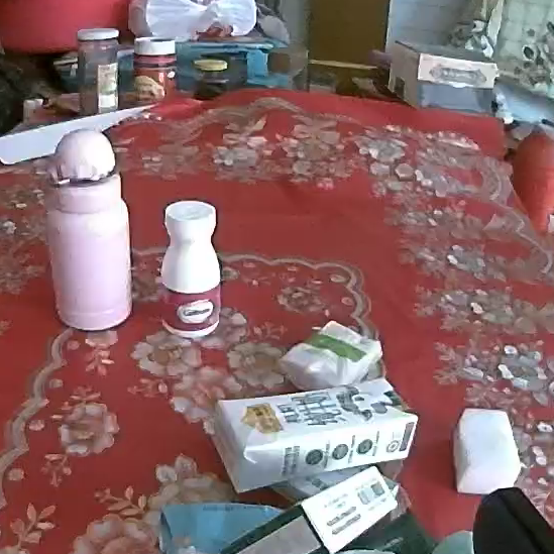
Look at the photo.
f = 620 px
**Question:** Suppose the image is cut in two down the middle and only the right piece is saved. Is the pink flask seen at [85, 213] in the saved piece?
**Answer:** no

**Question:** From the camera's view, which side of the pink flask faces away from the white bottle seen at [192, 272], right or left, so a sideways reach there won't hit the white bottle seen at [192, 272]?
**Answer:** left

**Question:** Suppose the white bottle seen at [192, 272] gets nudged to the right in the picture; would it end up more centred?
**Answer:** yes

